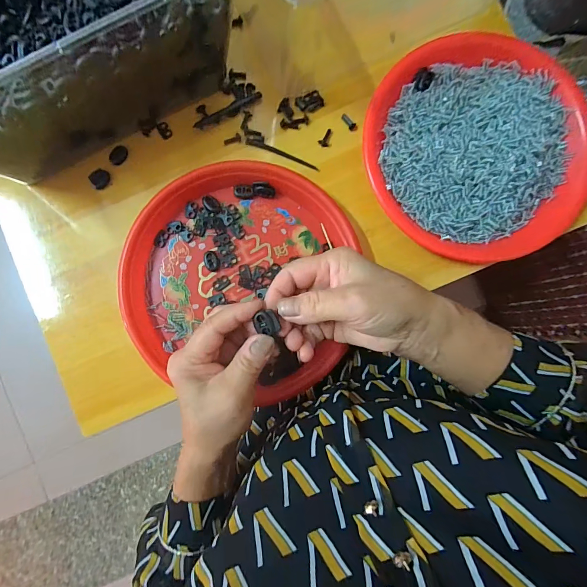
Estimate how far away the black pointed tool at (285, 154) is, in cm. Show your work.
Edges: (245, 140), (318, 168)
Real span across the line of sight: about 8.3 cm
Span in the image = sqrt((318 - 245)^2 + (168 - 140)^2) = 78 px
Focal length: about 340 px
Distance = focal length * real span / span in the image = 340 * 8.3 / 78 = 36.2 cm
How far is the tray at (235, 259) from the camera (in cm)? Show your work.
Edges: (254, 161), (256, 406)
Real span across the line of sight: about 25.0 cm
Span in the image = sqrt((256 - 254)^2 + (406 - 161)^2) = 245 px
Distance = focal length * real span / span in the image = 340 * 25.0 / 245 = 34.7 cm
